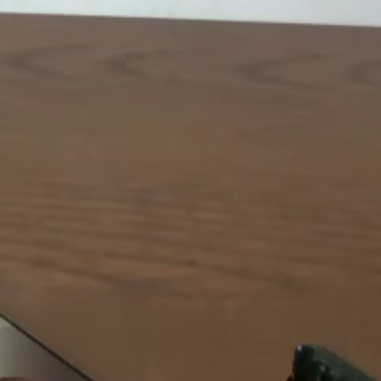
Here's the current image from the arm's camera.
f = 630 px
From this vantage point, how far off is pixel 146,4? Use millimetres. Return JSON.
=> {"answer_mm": 596}
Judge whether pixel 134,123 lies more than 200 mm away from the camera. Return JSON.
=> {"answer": true}
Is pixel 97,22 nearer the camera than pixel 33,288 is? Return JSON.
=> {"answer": false}
